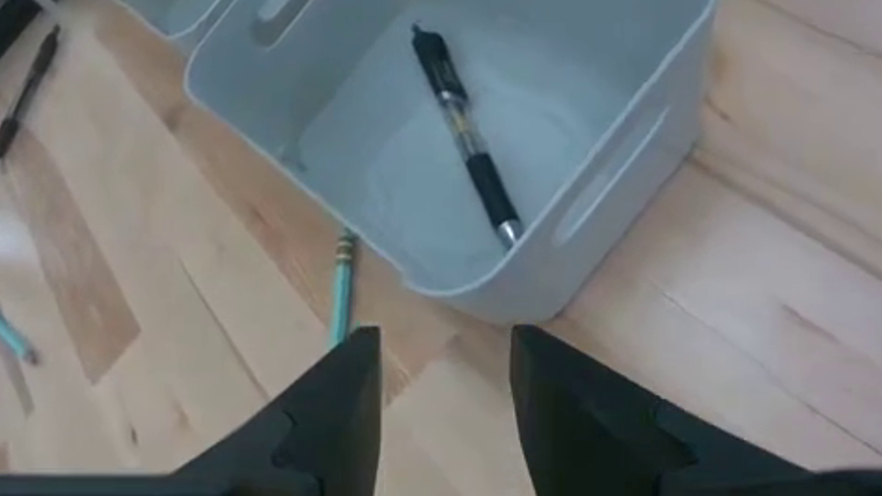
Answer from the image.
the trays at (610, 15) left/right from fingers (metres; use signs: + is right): 0.08
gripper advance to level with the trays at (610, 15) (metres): 0.16
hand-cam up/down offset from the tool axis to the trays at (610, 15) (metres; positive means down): -0.06
